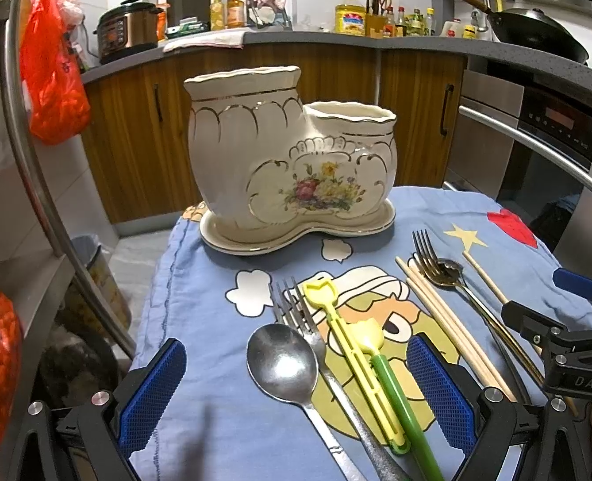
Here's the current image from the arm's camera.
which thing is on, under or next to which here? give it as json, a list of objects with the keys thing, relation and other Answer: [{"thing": "floral ceramic container", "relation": "on", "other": "blue cloth"}, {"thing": "large metal spoon", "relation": "next to", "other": "metal fork"}, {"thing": "wok", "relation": "on", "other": "grey counter"}, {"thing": "wooden cabinets", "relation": "under", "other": "grey counter"}]
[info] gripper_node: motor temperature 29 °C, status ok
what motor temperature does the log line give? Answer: 29 °c
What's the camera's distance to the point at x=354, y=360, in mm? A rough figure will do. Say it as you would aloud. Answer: One hundred fifty millimetres.
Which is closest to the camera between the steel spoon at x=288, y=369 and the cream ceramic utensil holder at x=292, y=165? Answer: The steel spoon.
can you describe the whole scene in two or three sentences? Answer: a blue cloth with a cartoon print is spread out in a kitchen, holding a white floral ceramic container, some metal cutlery, colourful plastic utensils and wooden sticks. behind it are wooden cabinets, a grey counter with bottles, a cooker and a wok, and a built-in oven on the right. black gripper parts with blue textured pads reach in from the bottom and right edges.
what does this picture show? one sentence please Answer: a kitchen scene with metal and plastic utensils and a floral ceramic holder on a blue cartoon-print cloth, with gripper fingers in the foreground.
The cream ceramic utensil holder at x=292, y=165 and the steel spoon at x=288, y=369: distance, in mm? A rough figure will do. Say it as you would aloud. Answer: One hundred thirty-two millimetres.
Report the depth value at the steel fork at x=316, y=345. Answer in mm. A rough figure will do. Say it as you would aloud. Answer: One hundred sixty-seven millimetres.
